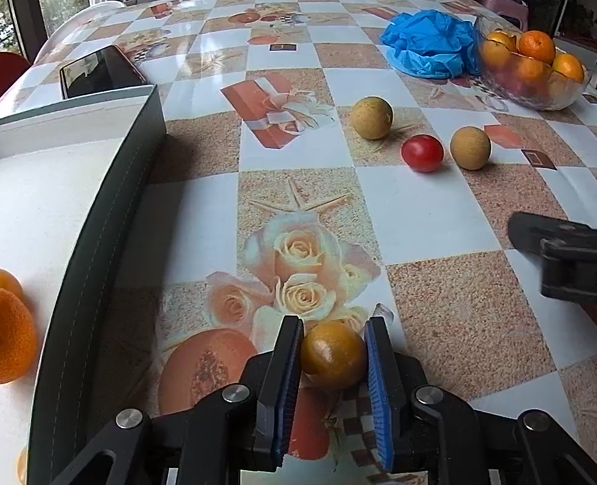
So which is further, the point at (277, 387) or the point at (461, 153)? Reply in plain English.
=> the point at (461, 153)
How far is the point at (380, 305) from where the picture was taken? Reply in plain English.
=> Looks like 138mm.
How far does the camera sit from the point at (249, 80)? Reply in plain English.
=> It's roughly 256mm from the lens.
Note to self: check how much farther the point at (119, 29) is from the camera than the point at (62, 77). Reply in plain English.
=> It's 111mm deeper.
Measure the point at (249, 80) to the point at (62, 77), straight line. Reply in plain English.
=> Around 218mm, point to point.
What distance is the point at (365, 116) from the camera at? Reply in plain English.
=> It's 191mm away.
